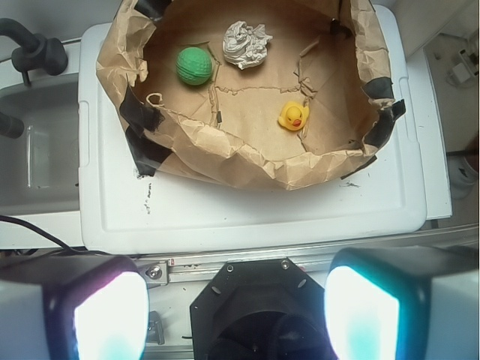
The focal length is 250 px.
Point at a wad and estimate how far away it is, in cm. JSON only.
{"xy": [246, 43], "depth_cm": 27.5}
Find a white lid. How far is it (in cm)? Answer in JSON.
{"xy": [247, 210], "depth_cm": 28.6}
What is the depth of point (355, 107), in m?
0.28
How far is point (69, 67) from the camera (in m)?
0.32
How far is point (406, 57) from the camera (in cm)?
28.6
